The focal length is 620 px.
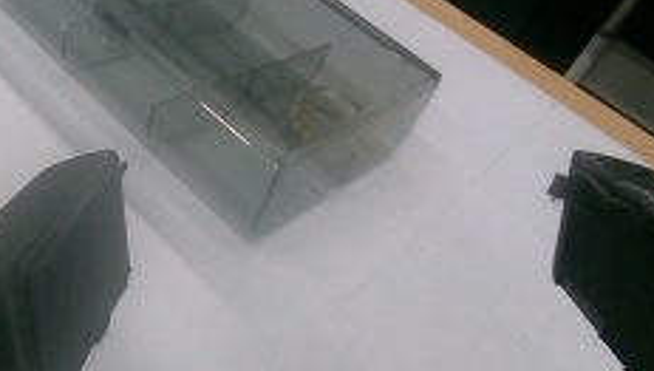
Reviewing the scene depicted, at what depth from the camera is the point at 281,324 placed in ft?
0.718

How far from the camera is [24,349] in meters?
0.065

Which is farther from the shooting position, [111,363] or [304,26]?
[304,26]

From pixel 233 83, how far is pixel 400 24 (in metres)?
0.193

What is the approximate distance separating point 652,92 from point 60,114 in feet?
5.347

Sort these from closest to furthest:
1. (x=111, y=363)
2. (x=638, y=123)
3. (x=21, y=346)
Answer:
(x=21, y=346) < (x=111, y=363) < (x=638, y=123)

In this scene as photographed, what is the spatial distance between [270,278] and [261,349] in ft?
0.101

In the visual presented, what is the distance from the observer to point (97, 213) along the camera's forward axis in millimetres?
84

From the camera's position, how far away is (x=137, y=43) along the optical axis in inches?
8.92

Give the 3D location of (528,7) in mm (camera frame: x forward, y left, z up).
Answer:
(1636, -526, 470)

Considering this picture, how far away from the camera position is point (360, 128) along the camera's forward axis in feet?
0.815

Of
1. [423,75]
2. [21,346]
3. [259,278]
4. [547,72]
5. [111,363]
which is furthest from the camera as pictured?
[547,72]

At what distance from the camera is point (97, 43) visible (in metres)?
0.243

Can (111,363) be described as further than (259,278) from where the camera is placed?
No

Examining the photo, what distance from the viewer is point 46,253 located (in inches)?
2.70

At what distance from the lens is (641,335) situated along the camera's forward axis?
8.3 centimetres

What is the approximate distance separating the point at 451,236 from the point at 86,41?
0.598 feet

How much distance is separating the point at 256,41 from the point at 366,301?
17.3 cm

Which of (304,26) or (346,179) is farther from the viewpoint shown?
(304,26)

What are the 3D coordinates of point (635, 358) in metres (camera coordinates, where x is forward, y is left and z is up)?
(0.084, -0.041, -0.023)

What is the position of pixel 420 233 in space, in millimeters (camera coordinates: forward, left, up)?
(283, -42, -22)

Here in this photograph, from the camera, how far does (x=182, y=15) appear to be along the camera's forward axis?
0.990ft

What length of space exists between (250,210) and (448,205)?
0.384 feet
